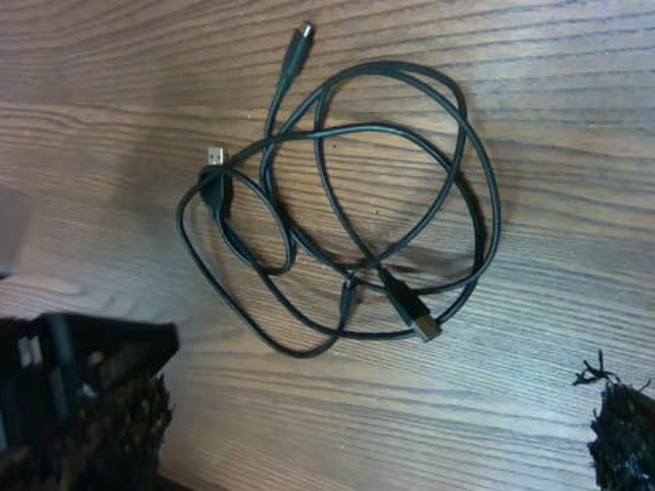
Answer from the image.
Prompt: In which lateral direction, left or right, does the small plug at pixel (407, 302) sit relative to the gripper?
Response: right

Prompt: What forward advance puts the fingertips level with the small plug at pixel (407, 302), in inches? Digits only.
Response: 5

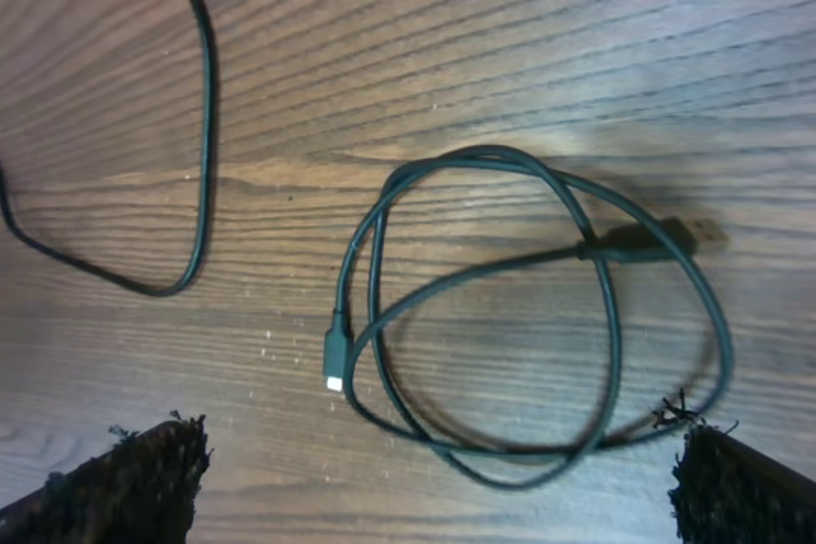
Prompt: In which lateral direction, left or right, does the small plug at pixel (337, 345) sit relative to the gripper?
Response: left

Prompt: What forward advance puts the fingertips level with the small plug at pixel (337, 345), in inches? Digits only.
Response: 5

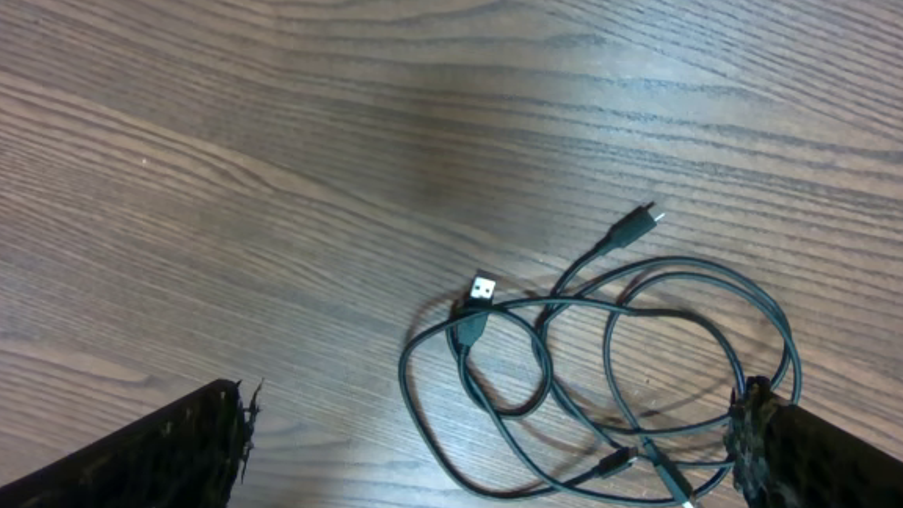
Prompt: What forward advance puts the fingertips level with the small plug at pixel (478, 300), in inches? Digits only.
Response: 7

